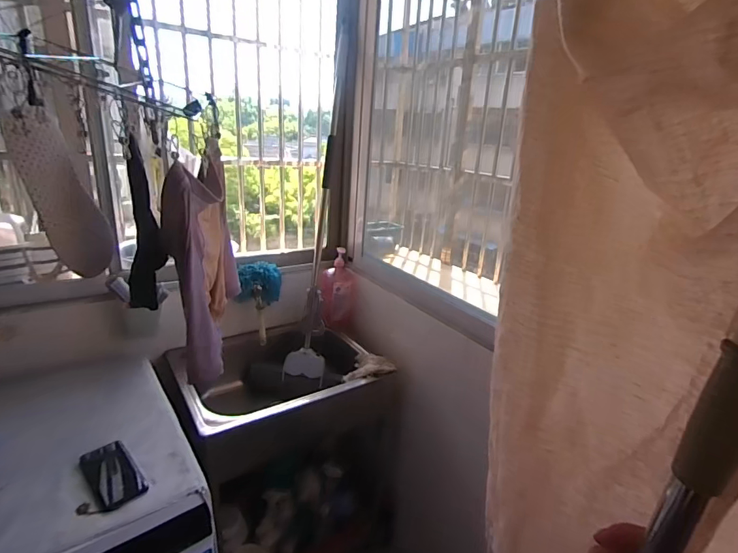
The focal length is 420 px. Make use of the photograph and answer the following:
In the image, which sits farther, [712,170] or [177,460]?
[177,460]

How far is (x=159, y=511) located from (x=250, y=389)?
66.3 cm

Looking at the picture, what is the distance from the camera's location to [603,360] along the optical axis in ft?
1.134

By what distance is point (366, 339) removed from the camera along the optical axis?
5.255 feet

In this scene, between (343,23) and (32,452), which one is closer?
(32,452)

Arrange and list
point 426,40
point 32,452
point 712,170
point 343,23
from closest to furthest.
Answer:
1. point 712,170
2. point 32,452
3. point 343,23
4. point 426,40

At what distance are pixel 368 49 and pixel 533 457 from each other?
127.5cm

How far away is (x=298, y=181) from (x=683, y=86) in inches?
76.42

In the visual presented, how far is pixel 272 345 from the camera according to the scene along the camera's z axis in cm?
138.6

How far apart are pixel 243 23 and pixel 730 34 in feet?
6.093

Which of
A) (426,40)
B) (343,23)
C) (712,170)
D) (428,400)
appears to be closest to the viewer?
(712,170)

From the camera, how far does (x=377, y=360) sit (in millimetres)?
1349

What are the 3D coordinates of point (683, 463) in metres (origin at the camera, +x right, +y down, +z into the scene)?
(0.178, 0.106, 0.240)

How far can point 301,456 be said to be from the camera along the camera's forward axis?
1.466 metres

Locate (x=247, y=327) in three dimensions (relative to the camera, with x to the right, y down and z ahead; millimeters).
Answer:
(-476, 199, 1666)

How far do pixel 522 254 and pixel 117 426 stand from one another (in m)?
0.964

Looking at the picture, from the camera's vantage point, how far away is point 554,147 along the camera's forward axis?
1.006 ft

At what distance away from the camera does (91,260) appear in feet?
2.047

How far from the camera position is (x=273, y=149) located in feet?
6.426

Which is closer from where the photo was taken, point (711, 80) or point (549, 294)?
point (711, 80)

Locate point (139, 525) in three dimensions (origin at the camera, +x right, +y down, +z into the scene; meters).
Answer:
(-0.401, 0.435, 0.741)

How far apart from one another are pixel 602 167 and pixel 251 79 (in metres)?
1.797

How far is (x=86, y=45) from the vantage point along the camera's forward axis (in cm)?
102.6
